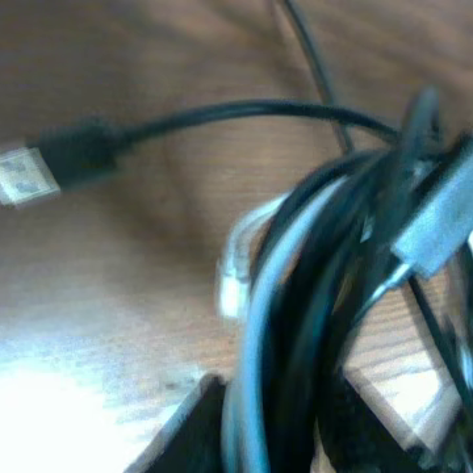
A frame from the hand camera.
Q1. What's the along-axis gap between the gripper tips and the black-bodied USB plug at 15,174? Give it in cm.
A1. It's 7 cm.

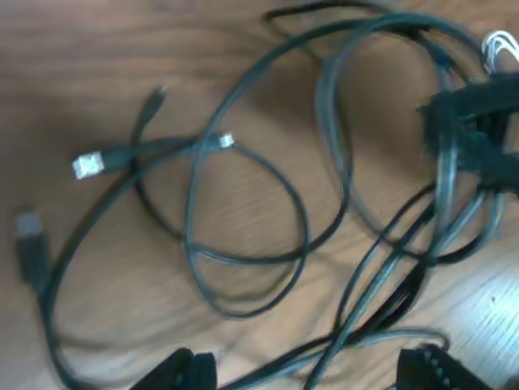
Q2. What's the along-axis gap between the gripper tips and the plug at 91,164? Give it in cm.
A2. It's 17 cm.

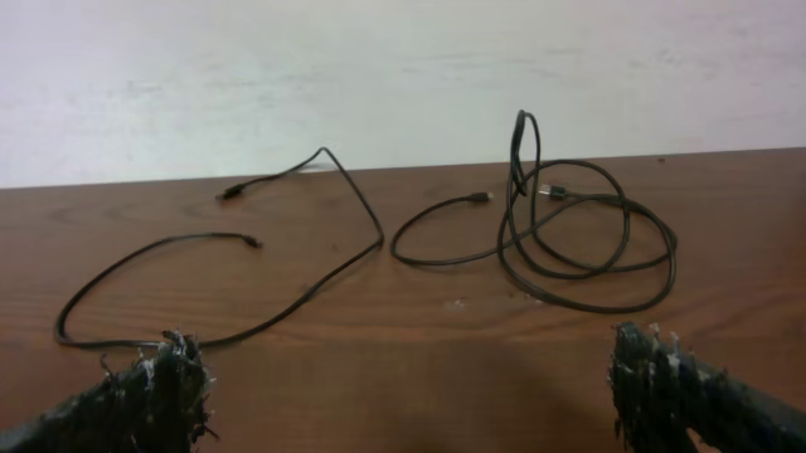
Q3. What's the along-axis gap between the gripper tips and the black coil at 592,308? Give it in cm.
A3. It's 20 cm.

